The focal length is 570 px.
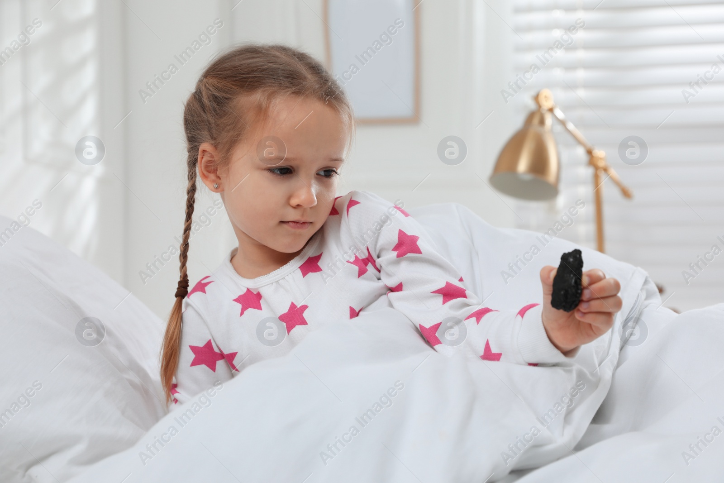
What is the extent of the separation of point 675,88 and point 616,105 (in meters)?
0.19

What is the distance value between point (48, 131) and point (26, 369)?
37.8 inches

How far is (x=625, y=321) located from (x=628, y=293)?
0.04 m

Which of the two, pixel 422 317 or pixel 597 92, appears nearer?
pixel 422 317

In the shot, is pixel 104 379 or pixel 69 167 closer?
pixel 104 379

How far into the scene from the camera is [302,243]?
2.65 ft

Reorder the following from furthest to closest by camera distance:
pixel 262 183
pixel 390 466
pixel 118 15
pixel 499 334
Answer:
pixel 118 15 → pixel 262 183 → pixel 499 334 → pixel 390 466

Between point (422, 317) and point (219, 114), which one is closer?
point (422, 317)

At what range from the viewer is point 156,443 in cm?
48

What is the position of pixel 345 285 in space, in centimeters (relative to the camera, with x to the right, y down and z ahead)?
(-2, 6, 78)

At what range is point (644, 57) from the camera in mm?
1839

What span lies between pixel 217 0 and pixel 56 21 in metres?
0.47

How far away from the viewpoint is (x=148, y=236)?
1762mm

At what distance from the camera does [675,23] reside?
1.83 meters

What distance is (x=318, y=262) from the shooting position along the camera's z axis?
84 cm

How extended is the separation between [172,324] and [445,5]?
4.65ft

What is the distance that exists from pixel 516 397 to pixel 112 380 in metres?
0.44

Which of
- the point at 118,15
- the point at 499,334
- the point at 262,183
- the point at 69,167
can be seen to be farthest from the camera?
the point at 118,15

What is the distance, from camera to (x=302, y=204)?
0.75 m

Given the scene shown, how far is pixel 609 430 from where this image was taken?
0.57 meters

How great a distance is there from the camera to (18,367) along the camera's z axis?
59 centimetres

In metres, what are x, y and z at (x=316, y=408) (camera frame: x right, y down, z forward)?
(-0.04, 0.14, 0.48)

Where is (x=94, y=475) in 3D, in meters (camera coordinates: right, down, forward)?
(-0.23, 0.20, 0.49)
